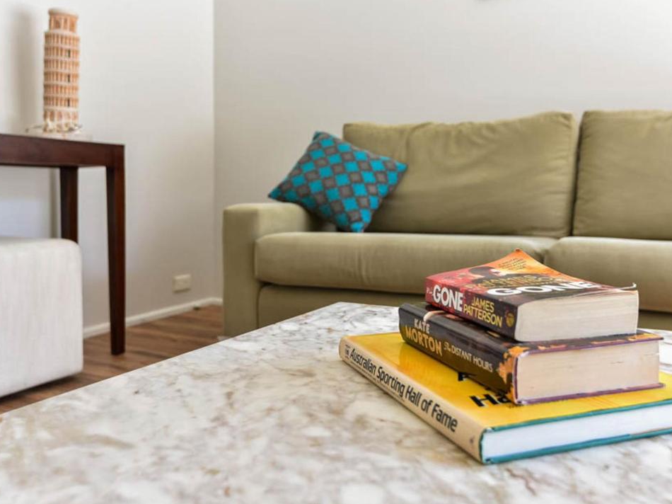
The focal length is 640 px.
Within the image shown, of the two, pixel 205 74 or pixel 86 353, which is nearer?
pixel 86 353

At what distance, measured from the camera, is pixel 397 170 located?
8.47ft

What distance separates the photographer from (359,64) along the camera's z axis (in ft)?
10.4

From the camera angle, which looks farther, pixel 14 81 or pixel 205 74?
pixel 205 74

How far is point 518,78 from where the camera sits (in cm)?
285

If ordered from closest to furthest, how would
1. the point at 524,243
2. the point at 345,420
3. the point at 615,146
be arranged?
the point at 345,420 < the point at 524,243 < the point at 615,146

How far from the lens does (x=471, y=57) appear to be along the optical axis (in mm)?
2924

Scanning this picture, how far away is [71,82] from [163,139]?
0.82 m

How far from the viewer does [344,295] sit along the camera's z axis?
2136mm

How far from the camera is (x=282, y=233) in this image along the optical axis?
2305 millimetres

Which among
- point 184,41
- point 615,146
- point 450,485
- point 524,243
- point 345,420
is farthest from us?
point 184,41

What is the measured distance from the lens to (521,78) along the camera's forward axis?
2.84 m

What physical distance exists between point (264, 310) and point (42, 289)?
2.36ft

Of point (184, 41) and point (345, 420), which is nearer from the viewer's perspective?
point (345, 420)

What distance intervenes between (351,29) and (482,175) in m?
1.16

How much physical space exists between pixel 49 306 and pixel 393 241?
1080mm

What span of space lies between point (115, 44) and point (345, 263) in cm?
155

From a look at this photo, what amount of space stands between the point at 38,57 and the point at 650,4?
242cm

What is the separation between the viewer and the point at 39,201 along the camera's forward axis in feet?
8.14

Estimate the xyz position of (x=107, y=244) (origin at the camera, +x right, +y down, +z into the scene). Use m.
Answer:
(-0.91, -0.03, 2.54)

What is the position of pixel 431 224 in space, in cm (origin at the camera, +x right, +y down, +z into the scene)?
(38, -11, 254)

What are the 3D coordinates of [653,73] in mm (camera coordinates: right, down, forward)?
(1289, -723, 2605)

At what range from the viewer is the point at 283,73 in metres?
3.33
